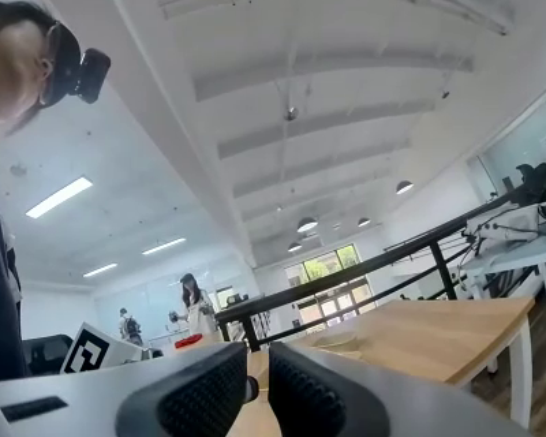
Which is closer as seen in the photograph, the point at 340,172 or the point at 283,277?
the point at 340,172

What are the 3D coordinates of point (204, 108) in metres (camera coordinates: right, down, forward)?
(-1.020, -1.702, 2.898)

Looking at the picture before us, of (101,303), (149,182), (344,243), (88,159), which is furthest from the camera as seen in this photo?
(344,243)

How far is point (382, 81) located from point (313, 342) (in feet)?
15.08

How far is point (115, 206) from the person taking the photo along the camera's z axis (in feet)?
12.34

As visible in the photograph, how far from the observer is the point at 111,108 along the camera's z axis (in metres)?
2.13

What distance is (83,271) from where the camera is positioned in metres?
4.51

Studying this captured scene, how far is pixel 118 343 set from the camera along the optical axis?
0.454ft

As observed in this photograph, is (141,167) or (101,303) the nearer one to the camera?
(141,167)

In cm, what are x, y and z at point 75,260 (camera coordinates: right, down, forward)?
(-563.4, 106.1, 433.3)

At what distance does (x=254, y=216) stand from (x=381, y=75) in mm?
4925

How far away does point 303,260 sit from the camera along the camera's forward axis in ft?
23.19

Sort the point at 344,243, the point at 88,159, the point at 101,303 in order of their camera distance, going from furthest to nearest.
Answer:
1. the point at 344,243
2. the point at 101,303
3. the point at 88,159

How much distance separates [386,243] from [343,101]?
5701 mm

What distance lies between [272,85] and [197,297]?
10.830 feet

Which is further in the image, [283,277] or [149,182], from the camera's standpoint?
[283,277]

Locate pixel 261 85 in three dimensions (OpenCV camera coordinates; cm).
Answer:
(-14.8, -204.4, 291.7)

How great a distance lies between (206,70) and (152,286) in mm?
5684

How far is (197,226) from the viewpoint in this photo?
5.79 m

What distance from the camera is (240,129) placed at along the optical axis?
360.8 cm

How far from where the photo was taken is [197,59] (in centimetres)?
213.7

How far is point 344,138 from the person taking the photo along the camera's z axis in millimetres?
4754

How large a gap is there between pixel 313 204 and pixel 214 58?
18.173 feet
